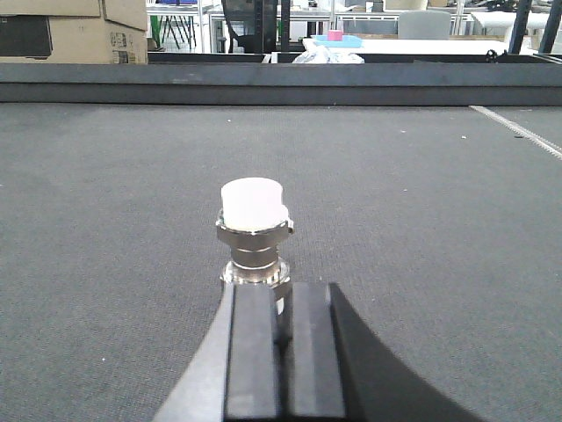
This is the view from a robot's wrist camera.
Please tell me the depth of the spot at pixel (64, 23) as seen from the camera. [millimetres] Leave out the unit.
815

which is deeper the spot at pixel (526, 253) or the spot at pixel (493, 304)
spot at pixel (526, 253)

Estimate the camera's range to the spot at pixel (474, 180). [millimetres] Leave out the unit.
529

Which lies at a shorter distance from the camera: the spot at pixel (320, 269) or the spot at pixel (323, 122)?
spot at pixel (320, 269)

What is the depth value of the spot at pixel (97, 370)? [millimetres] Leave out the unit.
275

